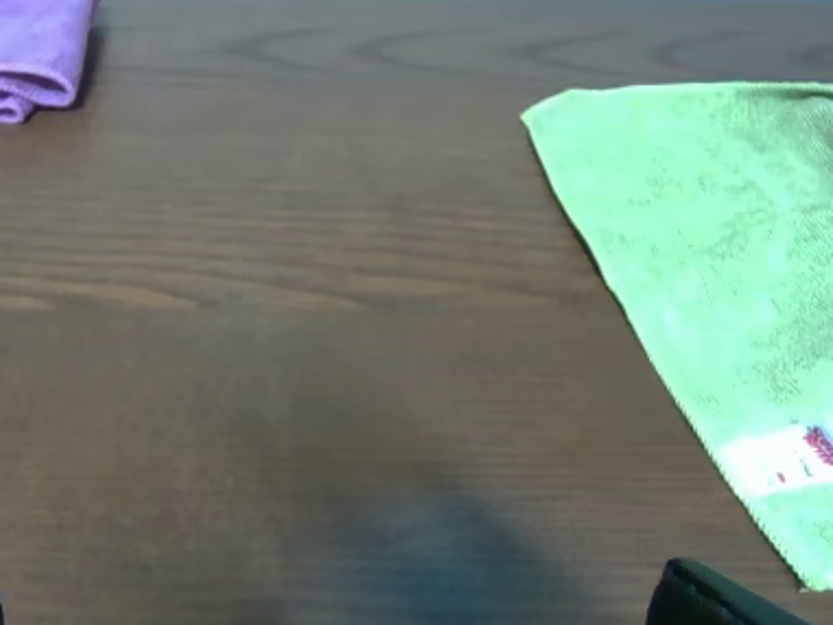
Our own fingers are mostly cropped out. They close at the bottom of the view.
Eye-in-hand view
Along the tool axis, the white tag sits beyond the tool tip by 146 mm.
Lining my fingers up with the white tag takes a sideways move of 176 mm right.
